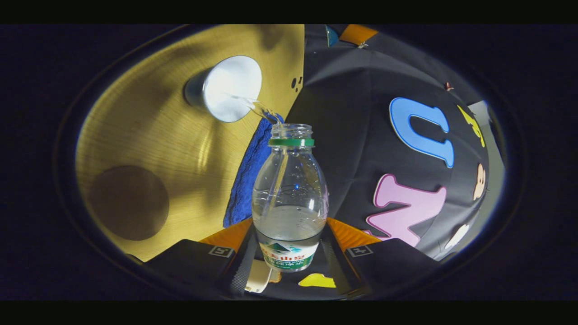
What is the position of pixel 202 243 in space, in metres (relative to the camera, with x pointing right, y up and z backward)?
(-0.064, -0.059, -0.070)

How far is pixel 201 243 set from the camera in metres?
0.070

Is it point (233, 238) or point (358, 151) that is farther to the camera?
point (358, 151)

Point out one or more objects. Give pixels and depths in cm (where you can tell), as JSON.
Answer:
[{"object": "coaster", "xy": [128, 201]}, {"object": "bottle", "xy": [290, 199], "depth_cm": 9.8}, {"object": "teacup", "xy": [228, 87]}]

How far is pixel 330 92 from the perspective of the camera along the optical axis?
45.2 cm

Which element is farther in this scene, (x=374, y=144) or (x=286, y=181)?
(x=374, y=144)

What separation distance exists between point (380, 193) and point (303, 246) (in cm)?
39.4

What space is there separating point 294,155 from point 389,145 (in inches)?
18.47

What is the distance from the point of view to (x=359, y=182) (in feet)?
1.329

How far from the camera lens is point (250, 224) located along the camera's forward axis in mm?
126

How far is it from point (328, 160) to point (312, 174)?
14.74 inches

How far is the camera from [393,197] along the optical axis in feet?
1.159

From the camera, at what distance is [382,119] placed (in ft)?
1.264

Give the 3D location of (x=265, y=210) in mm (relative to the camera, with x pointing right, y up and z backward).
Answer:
(-18, -33, -101)

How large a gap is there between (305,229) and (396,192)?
0.439m

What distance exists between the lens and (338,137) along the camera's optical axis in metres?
0.456

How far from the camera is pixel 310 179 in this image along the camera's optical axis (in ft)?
0.334

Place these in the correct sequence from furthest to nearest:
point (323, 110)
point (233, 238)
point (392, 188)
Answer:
1. point (323, 110)
2. point (392, 188)
3. point (233, 238)
